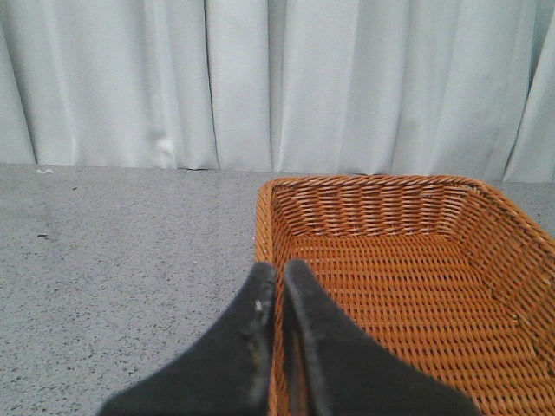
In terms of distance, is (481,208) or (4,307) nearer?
(4,307)

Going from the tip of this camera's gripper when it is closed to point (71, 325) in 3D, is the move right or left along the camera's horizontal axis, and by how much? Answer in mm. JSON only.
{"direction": "left", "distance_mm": 166}

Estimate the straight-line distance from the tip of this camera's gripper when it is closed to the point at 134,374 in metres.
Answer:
0.235

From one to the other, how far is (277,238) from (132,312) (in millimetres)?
138

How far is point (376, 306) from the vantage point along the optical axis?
1.175 feet

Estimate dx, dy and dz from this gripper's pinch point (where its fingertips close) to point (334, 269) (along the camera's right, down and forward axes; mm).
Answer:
(53, 42, 287)

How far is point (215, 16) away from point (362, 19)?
188 millimetres

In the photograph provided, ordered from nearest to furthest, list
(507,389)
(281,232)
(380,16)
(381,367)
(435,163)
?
(381,367) < (507,389) < (281,232) < (380,16) < (435,163)

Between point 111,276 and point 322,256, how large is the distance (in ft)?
0.666

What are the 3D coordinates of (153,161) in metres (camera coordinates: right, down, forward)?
(-0.190, -0.044, 0.651)

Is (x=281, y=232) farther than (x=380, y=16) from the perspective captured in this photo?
No

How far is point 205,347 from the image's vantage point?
70 millimetres

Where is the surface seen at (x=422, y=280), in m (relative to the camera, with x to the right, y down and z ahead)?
(0.132, 0.082, 0.392)

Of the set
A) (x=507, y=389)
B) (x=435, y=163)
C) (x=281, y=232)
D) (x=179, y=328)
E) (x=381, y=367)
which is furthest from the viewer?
(x=435, y=163)

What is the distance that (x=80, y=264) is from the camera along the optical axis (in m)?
0.424

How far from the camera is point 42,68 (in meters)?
0.610

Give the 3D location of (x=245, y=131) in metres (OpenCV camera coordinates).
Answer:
(-0.047, -0.086, 0.618)

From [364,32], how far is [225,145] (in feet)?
0.803

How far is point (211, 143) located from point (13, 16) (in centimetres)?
31.0

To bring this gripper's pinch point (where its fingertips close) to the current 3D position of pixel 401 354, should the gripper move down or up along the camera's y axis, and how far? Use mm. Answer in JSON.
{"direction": "down", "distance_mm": 86}

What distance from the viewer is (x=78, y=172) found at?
0.632 metres

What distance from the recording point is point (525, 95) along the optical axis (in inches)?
22.98

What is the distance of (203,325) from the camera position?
351 millimetres

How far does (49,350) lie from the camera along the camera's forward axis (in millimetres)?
323

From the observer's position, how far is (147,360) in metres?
0.316

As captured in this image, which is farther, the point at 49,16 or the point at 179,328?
the point at 49,16

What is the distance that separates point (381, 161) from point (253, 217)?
9.19 inches
